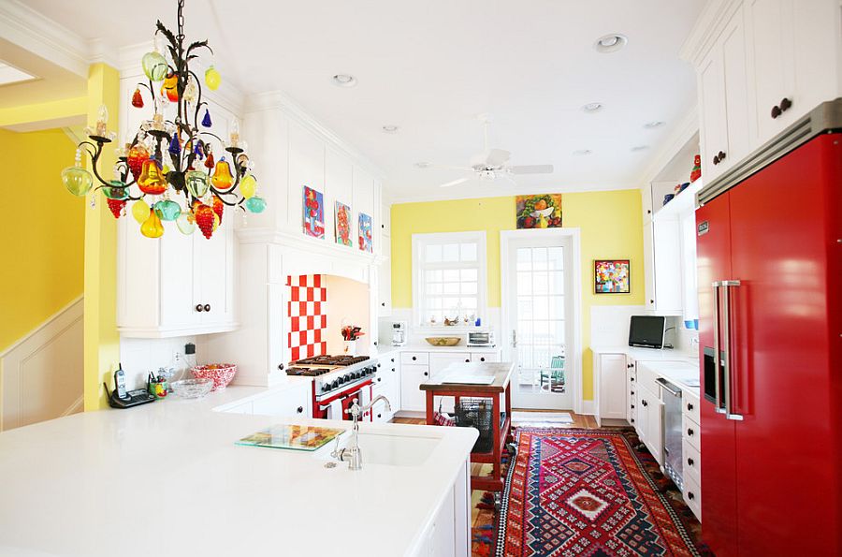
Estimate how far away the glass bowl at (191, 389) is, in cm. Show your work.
Endpoints: (171, 389), (213, 385)
Actual size ≈ 25.5 cm
Apparent size = √((213 − 171)² + (389 − 385)²) = 42 px
Focal length ≈ 470 px
Depth = focal length × actual size ÷ apparent size = 470 × 25.5 ÷ 42 = 285.4 cm
